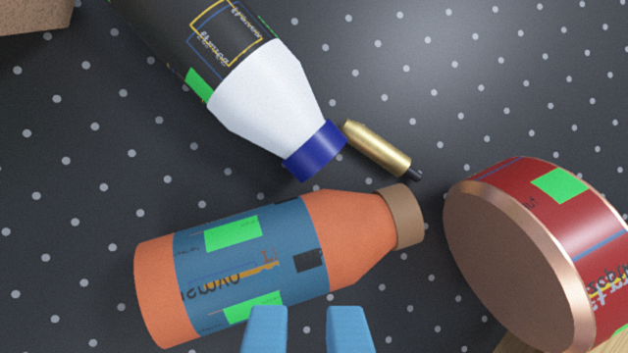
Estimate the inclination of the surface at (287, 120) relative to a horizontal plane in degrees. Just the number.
21

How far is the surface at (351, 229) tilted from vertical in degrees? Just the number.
64

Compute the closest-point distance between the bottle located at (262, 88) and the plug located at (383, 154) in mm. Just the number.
8

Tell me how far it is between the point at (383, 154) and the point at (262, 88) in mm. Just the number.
74

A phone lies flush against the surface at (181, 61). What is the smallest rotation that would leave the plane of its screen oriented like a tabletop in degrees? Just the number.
53

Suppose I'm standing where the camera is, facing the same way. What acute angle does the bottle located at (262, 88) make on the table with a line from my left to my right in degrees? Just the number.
46

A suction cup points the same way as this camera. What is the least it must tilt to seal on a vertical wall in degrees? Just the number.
80

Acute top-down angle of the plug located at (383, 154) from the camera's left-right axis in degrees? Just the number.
33

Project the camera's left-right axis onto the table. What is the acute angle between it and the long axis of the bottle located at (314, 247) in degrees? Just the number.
16

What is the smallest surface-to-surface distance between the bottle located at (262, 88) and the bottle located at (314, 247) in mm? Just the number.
5

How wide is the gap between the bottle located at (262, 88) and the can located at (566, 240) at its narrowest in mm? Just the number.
56

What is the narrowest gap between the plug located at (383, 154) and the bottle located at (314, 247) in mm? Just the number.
9

